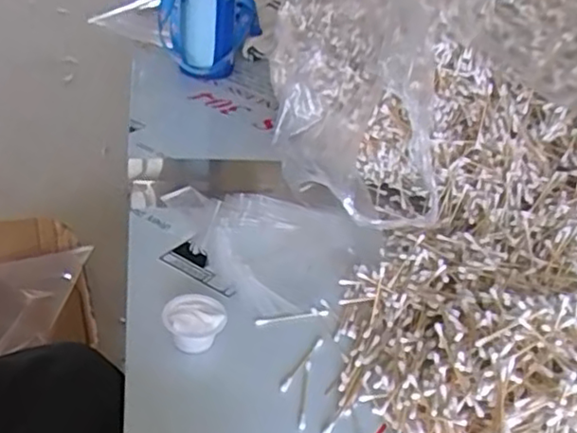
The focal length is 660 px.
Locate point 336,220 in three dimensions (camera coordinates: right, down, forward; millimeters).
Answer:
(54, 5, 743)

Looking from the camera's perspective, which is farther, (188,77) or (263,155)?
(188,77)

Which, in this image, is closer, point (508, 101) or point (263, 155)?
point (508, 101)

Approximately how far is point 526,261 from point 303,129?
298 millimetres

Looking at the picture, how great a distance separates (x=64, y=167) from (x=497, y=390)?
5.092ft

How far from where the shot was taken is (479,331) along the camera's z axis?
548 millimetres

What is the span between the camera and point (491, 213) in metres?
0.726

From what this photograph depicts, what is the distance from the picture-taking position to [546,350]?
524mm

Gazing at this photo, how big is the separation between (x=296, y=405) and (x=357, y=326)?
109 mm

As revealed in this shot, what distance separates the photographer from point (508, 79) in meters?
0.730

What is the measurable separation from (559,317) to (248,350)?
0.262 metres

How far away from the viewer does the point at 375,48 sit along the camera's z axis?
2.475ft

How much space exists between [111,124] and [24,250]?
0.745 m

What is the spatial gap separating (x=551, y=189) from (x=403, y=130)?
176mm

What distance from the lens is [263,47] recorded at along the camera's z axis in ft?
3.794

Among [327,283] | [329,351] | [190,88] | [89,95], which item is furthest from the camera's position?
[89,95]

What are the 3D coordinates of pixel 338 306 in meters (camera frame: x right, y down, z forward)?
(0.048, 0.087, 0.633)

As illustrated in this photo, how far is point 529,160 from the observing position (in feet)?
2.421

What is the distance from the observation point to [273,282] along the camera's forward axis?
64.9 centimetres

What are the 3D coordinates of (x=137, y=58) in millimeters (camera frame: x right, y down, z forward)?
(-253, -264, 1112)

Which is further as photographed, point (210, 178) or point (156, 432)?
point (210, 178)

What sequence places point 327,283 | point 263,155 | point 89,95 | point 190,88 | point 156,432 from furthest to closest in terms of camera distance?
point 89,95, point 190,88, point 263,155, point 327,283, point 156,432

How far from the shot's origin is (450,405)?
49.9cm
